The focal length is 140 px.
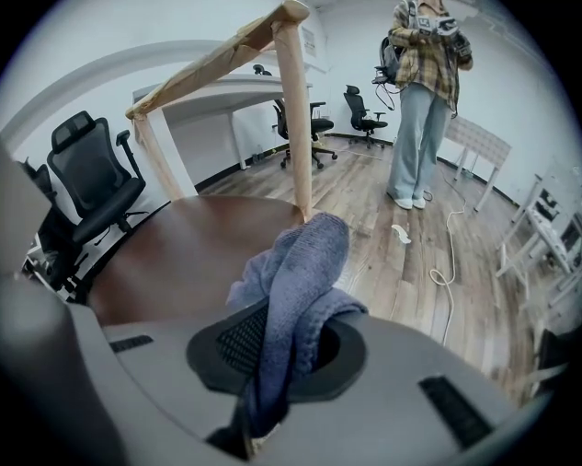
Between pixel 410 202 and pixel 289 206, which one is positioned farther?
pixel 410 202

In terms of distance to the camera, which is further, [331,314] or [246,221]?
[246,221]

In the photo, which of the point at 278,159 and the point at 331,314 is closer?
the point at 331,314

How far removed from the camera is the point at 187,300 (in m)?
0.125

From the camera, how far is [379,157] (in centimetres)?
169.3

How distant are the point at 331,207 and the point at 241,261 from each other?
837 mm

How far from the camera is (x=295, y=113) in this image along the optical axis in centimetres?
12.5

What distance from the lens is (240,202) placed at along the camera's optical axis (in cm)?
23.9

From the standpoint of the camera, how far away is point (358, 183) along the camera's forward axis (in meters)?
1.114

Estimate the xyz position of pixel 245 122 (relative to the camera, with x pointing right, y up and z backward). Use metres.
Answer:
(-0.524, 1.341, -1.358)

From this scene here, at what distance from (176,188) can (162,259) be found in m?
0.235

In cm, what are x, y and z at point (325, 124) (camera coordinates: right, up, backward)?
(35.4, 105.0, -114.1)

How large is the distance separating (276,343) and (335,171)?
4.876 feet

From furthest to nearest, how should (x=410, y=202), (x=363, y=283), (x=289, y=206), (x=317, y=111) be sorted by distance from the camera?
(x=317, y=111) > (x=410, y=202) > (x=363, y=283) > (x=289, y=206)

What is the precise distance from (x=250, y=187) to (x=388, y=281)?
122.0 cm

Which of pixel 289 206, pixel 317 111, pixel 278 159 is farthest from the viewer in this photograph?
pixel 317 111

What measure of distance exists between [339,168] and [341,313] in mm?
1592

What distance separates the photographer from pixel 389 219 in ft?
2.567

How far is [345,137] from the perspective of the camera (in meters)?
2.657

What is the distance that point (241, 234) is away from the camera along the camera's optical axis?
0.175 meters

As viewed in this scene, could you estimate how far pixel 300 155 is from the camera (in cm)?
15.8

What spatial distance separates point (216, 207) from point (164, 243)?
0.111 m

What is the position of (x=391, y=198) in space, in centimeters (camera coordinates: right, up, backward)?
(77.7, 26.4, -94.0)
